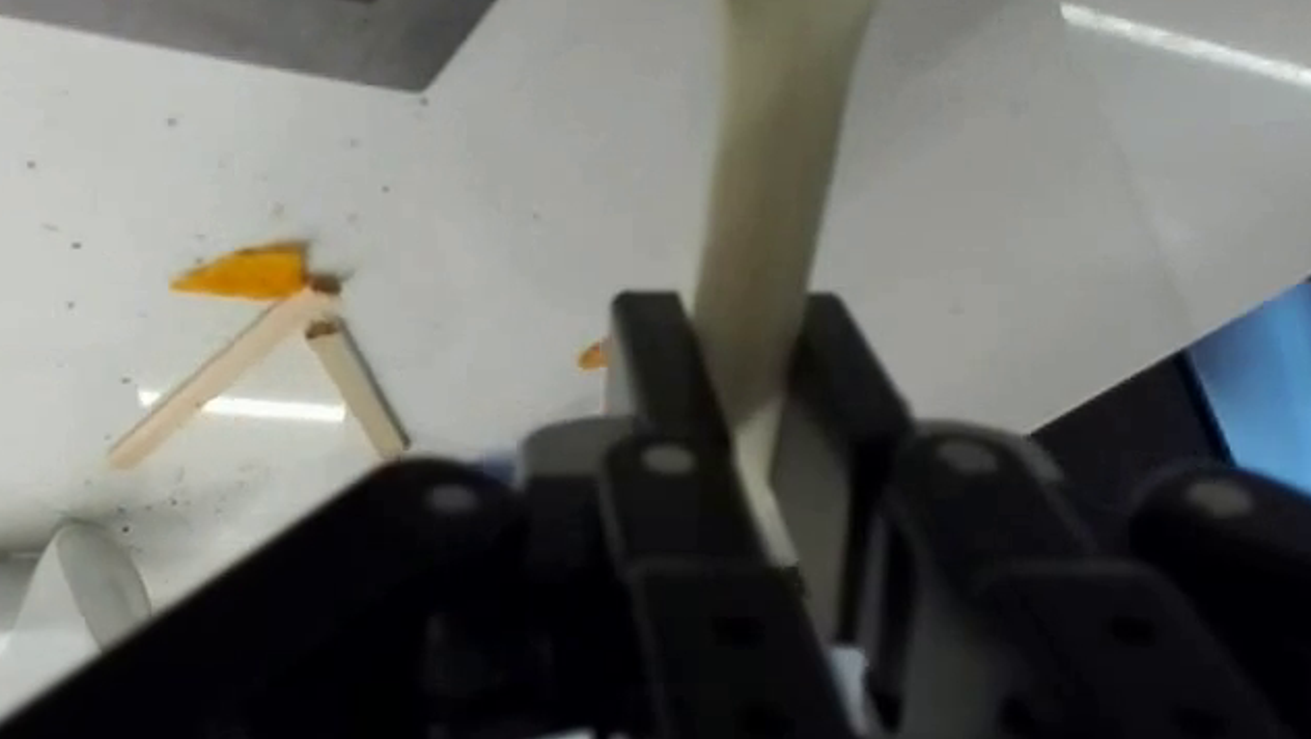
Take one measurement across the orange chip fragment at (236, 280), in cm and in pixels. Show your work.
True size: about 2.1 cm
Edges: (179, 293), (308, 264)
Size in the image = sqrt((308 - 179)^2 + (293 - 264)^2) = 132 px
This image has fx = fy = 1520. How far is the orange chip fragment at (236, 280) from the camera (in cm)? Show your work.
Distance from the camera = focal length * true size / size in the image = 1520 * 2.1 / 132 = 24.2 cm
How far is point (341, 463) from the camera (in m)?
0.316
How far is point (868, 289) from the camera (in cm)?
27.9
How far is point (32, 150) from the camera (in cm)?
20.8
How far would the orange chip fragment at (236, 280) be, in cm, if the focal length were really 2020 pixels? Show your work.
Distance from the camera = focal length * true size / size in the image = 2020 * 2.1 / 132 = 32.1 cm
